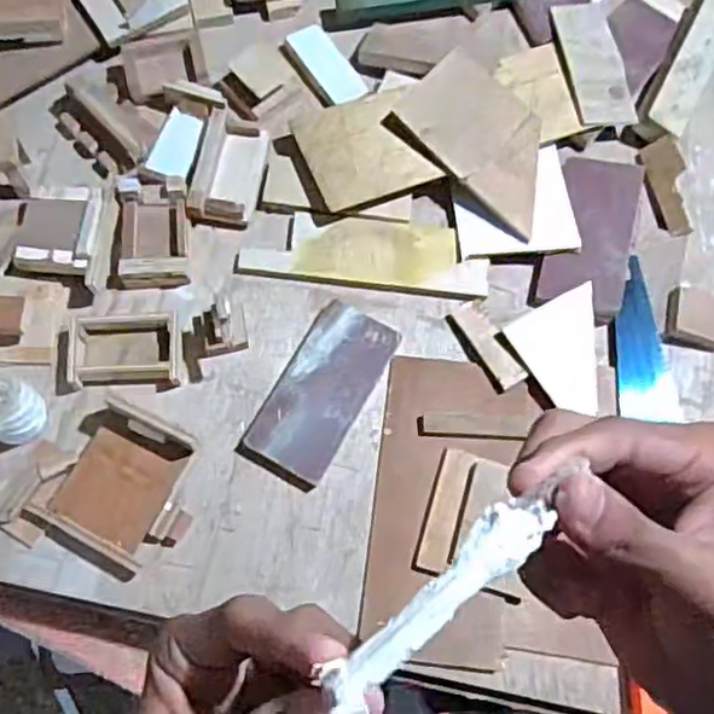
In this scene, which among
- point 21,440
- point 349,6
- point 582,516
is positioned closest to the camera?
point 582,516

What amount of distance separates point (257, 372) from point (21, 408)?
0.808 ft

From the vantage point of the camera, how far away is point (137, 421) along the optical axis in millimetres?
753

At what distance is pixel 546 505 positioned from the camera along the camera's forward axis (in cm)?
22.8

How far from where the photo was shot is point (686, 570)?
0.233m

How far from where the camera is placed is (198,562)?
0.749 m

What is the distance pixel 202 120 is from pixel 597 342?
53.1 cm

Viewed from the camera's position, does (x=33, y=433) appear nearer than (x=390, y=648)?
No

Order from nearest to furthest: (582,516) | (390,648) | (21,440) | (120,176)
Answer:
(390,648), (582,516), (21,440), (120,176)

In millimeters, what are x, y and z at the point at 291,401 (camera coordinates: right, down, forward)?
(-71, 49, 794)

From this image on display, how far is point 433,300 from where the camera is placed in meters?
0.847

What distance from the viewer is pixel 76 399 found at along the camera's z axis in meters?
0.796

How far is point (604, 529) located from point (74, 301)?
74.2 centimetres

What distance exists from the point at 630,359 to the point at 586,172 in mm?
231

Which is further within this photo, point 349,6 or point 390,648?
point 349,6

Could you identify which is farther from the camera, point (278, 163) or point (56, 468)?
point (278, 163)

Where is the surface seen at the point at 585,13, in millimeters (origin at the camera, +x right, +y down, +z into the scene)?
(288, -434, 969)

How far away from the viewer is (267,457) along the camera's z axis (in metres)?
0.778

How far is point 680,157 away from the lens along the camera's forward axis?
908 millimetres

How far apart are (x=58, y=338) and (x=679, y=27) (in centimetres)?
86.1

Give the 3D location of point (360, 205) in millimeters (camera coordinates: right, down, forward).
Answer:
(4, -176, 871)

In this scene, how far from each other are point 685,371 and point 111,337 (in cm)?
64.3

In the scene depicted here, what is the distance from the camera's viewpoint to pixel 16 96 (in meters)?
0.885
